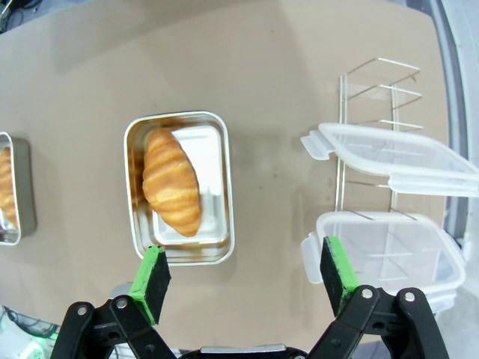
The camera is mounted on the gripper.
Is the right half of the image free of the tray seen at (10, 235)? yes
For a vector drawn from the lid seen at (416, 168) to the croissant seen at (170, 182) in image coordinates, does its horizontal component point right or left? left
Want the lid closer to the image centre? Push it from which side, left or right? right
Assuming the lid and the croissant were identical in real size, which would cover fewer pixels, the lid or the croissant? the croissant
